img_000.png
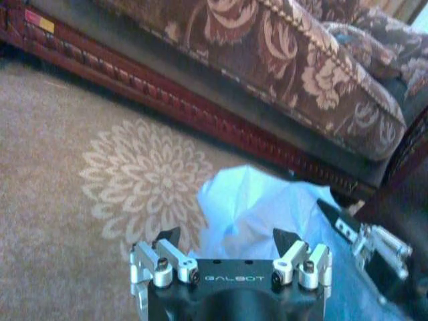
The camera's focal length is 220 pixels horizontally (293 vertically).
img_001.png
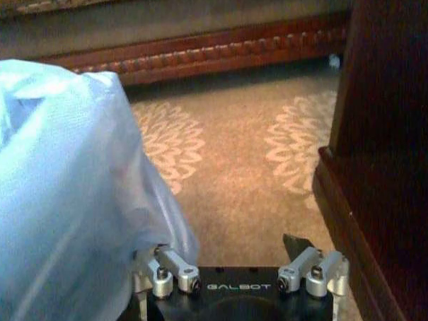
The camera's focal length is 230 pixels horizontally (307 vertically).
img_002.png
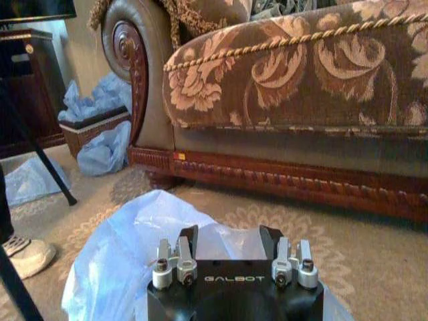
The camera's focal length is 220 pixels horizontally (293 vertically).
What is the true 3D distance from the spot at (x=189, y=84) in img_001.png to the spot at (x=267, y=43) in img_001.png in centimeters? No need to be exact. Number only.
30
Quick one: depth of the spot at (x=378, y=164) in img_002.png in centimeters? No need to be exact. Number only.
57
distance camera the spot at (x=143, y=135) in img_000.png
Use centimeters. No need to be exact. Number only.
72
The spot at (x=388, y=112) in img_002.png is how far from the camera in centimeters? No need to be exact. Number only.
45
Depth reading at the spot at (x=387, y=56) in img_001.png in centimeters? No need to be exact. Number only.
31
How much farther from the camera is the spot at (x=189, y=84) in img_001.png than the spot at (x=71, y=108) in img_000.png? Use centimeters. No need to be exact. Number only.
21
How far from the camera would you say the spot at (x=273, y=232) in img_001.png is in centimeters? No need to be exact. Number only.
41
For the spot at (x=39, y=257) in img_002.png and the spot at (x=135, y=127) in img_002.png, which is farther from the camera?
spot at (x=135, y=127) in img_002.png
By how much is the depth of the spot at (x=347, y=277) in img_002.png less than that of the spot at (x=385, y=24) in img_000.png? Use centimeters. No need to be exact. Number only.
69
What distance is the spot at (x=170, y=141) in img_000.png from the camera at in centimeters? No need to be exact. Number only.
78
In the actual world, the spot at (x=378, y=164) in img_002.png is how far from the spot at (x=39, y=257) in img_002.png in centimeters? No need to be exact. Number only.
101
